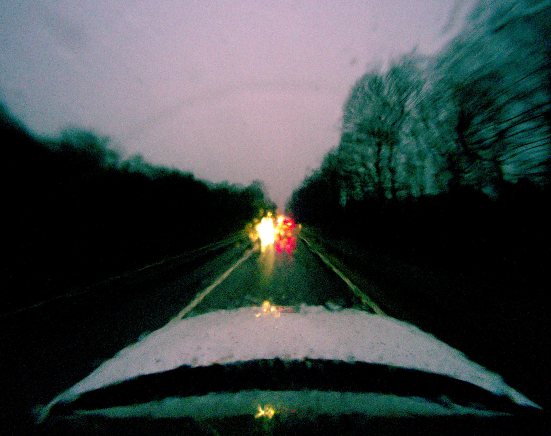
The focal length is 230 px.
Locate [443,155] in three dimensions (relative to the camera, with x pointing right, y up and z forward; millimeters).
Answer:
(9329, 3397, 12556)

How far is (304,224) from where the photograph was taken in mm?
34857

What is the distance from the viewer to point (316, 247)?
12907 millimetres

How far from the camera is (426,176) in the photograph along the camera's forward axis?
19.1 meters

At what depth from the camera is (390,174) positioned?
2285 cm

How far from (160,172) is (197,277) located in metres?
27.6

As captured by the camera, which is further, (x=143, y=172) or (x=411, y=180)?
(x=143, y=172)

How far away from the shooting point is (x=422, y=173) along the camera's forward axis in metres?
19.2

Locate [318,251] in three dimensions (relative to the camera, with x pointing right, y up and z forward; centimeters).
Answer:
(211, -166, 1127)

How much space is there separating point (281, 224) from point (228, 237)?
5857mm

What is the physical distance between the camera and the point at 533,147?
993cm

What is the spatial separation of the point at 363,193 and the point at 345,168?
196 inches

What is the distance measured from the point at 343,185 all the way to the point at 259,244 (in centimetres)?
1604

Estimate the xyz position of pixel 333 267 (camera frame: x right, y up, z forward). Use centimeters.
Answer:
(189, -160, 740)

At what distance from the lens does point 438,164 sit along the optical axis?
12681 millimetres

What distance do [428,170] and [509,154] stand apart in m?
7.22

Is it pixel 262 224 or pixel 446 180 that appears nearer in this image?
pixel 446 180

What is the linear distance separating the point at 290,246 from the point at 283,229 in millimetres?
1941

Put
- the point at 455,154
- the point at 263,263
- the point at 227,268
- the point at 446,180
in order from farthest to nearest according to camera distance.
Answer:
the point at 446,180, the point at 455,154, the point at 263,263, the point at 227,268

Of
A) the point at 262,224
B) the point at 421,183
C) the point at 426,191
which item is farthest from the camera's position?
the point at 262,224

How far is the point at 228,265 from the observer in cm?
749

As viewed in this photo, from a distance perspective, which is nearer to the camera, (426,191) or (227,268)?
(227,268)

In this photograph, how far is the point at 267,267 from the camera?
7.31 meters
